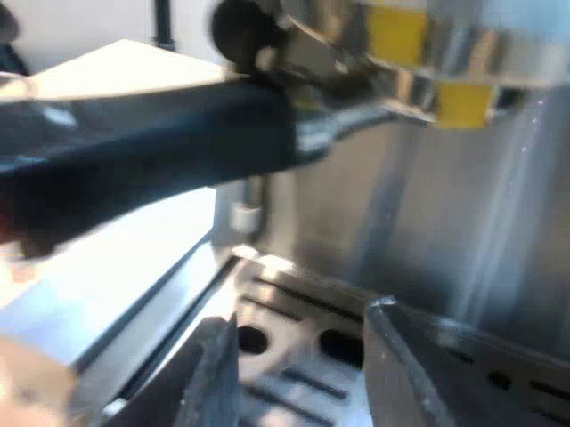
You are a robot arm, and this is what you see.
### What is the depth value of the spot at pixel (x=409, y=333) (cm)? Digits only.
10.7

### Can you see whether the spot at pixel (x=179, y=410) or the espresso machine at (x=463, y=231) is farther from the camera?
espresso machine at (x=463, y=231)

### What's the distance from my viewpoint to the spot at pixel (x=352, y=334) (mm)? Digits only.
256

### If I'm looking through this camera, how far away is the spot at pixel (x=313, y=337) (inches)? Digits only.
9.9

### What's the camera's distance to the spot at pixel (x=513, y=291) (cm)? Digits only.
24.2

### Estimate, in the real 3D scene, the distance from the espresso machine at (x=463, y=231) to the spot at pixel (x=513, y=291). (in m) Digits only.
0.036

